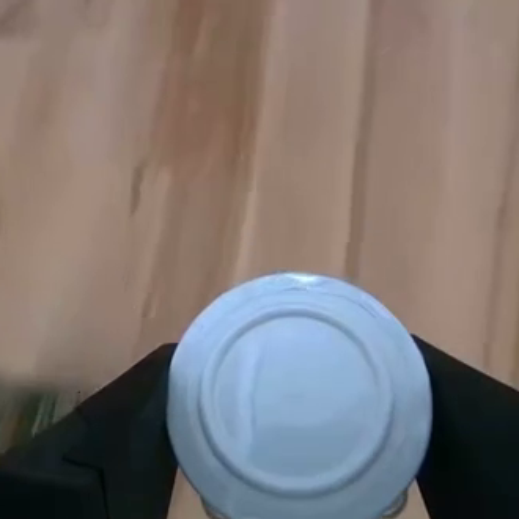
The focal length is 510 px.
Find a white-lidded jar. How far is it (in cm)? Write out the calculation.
Position in the image: (299, 403)
Endpoints: (167, 406), (431, 406)
Apparent size = 431 - 167 = 264 px
True size ~ 4.4 cm
Distance from the camera = focal length * true size / apparent size = 510 * 4.4 / 264 = 8.5 cm
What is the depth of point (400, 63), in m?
0.261
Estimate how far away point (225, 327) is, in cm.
9.0
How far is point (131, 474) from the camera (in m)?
0.076
